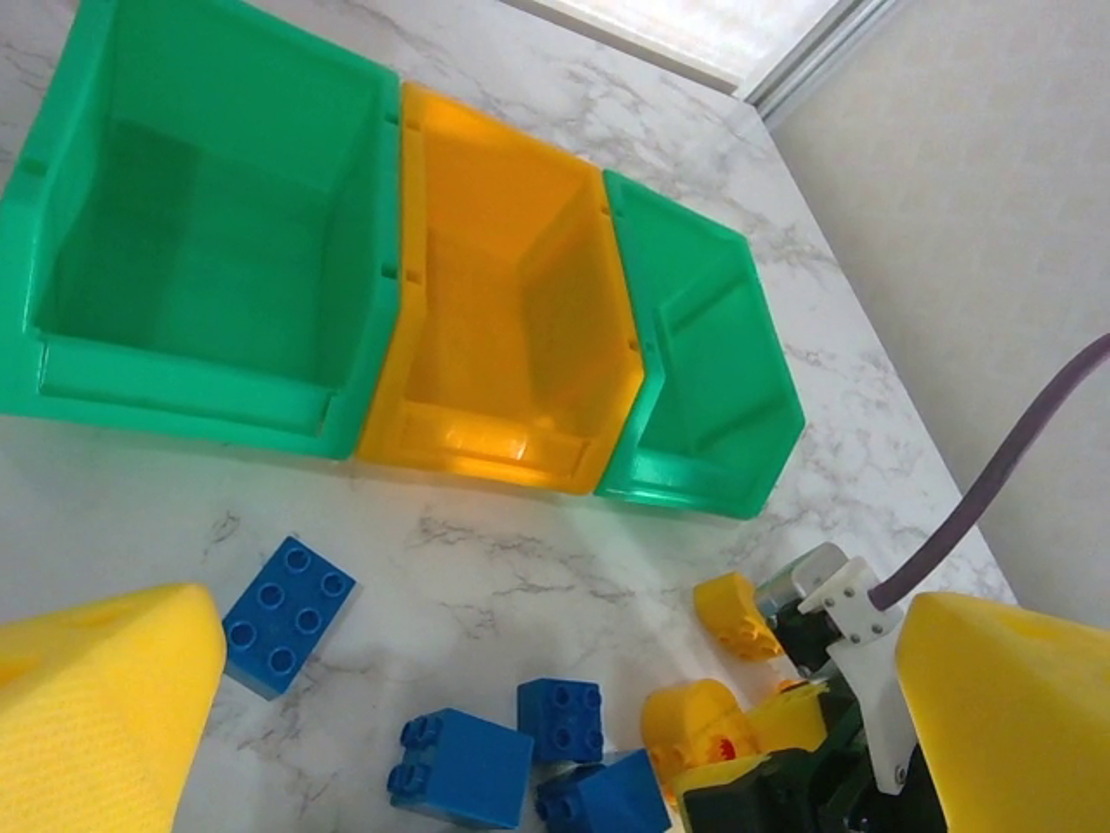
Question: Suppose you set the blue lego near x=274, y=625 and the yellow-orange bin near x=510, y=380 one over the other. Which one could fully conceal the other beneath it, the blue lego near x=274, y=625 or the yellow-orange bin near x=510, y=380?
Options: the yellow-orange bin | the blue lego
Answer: the yellow-orange bin

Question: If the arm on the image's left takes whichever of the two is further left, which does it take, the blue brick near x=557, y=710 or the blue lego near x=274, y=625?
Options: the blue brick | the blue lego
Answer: the blue lego

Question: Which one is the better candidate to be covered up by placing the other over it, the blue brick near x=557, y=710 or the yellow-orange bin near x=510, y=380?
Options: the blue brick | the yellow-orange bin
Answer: the blue brick

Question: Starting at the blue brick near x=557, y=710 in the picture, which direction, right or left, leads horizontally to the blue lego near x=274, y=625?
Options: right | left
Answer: left

